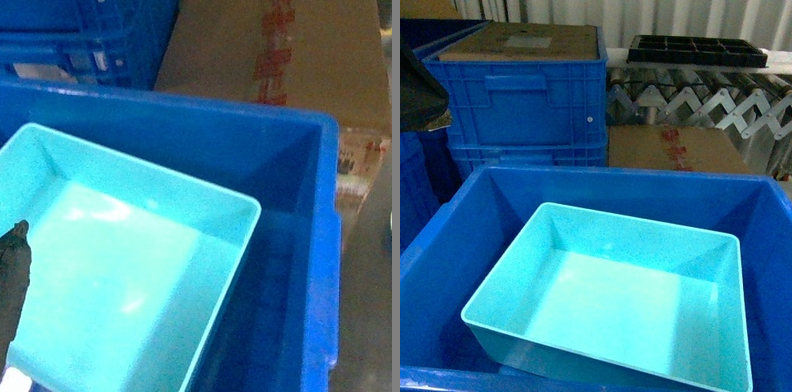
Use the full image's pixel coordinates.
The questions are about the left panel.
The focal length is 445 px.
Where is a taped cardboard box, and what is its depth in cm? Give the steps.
Position in the image: (286, 40)
Opposite edges: (175, 30), (389, 112)
Span in pixels = √((389 − 175)² + (112 − 30)²) = 229 px
Physical span ≈ 40.6 cm
Depth = focal length × physical span / span in pixels = 445 × 40.6 / 229 = 78.9 cm
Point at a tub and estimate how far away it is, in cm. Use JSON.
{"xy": [88, 256], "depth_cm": 54.6}
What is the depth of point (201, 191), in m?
0.485
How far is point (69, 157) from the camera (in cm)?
57.5
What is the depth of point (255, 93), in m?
0.727
